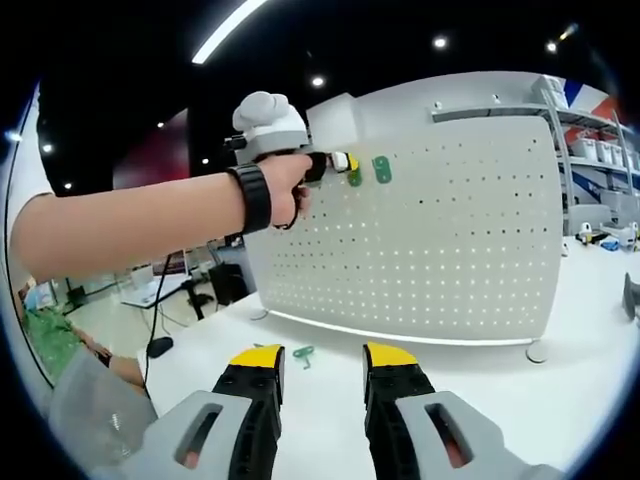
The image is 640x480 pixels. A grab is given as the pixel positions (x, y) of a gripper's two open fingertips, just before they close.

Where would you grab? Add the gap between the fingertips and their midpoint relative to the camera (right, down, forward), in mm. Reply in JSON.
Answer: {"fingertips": [[290, 359], [317, 349]], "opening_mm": 59, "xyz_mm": [-38, 212, 380]}

